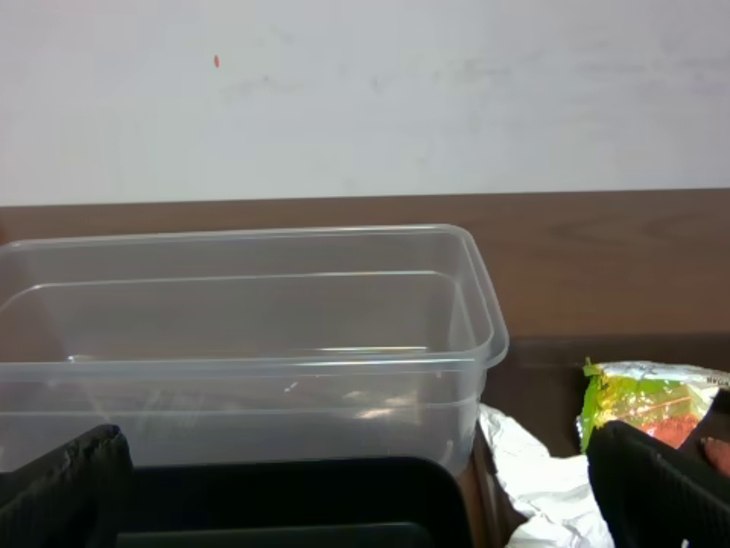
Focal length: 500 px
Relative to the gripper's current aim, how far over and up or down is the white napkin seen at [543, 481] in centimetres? 9.6cm right; 13.3cm down.
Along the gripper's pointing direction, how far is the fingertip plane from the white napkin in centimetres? Approx. 10.9cm.
